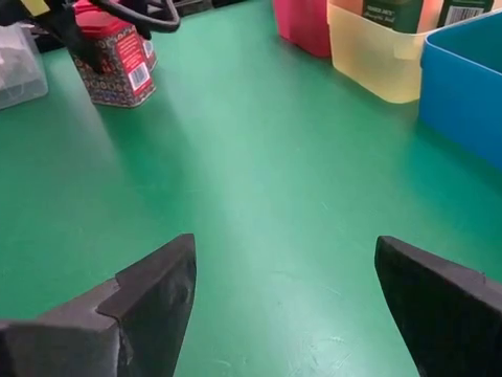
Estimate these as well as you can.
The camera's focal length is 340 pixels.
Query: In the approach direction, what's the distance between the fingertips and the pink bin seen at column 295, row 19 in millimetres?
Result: Approximately 353 millimetres.
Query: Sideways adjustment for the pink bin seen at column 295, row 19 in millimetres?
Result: 33 millimetres right, approximately.
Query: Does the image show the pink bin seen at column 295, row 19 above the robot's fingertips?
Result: Yes.
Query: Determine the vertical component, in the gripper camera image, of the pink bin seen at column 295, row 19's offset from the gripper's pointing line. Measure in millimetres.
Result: Roughly 105 millimetres up.
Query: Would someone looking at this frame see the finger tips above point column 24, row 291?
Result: Yes.
